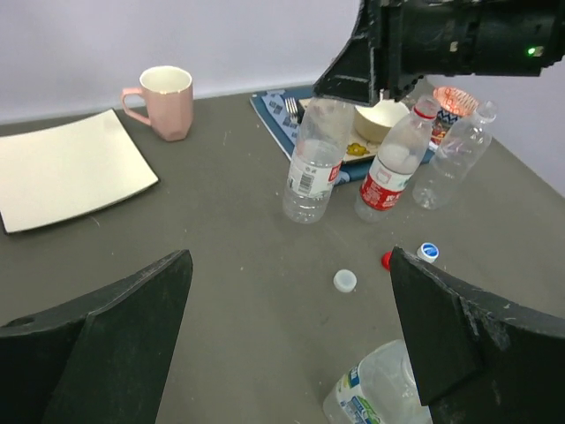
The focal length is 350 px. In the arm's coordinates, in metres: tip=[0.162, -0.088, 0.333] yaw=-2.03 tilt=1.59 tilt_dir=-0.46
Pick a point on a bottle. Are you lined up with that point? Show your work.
Bottle: at (401, 152)
Going straight down, the gripper lands at: (246, 412)
Gap right in the image: about 0.182 m
Gap up in the image: about 0.297 m
Image right, in the arm's axes = (cos(yaw), sin(yaw)) = (cos(-2.03), sin(-2.03)) = (-0.443, -0.896)
Image up, in the arm's axes = (-sin(yaw), cos(yaw)) = (0.896, -0.443)
Move = gap right * image right + gap up * image up = 0.182 * (-0.443, -0.896) + 0.297 * (0.896, -0.443) = (0.185, -0.295) m
New position = tip + move = (0.162, -0.088) + (0.185, -0.295) = (0.347, -0.383) m
Length of the move = sqrt(0.185^2 + (-0.295)^2) = 0.348 m
Lined up (within 0.02 m)? 0.348 >= 0.02, so no
